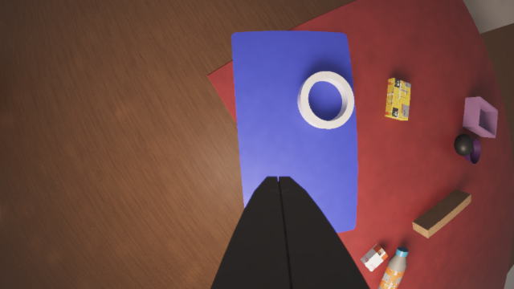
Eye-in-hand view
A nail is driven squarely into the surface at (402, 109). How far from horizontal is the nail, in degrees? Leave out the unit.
90

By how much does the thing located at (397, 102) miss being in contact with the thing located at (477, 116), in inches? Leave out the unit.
9.4

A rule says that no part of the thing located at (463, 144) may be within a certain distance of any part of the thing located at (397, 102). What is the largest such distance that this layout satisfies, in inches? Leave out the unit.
7.3

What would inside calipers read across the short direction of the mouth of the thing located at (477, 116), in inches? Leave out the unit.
2.8

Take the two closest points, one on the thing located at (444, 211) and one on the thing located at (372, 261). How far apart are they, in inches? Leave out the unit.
3.8

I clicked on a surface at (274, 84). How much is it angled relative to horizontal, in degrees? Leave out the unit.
0

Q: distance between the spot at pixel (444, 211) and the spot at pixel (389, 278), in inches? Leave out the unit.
8.2

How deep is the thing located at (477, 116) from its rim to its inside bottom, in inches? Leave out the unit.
1.9

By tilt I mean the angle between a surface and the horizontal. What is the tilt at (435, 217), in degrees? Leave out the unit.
89

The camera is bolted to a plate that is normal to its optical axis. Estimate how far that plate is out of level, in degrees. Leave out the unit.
6

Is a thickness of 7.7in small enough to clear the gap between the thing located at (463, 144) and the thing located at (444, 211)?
no

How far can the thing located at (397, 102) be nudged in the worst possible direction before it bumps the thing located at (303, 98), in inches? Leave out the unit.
3.6

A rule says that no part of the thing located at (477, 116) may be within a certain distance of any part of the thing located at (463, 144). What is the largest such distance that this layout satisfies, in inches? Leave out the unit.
1.1

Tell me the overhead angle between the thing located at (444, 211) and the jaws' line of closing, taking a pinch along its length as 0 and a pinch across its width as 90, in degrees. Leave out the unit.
22

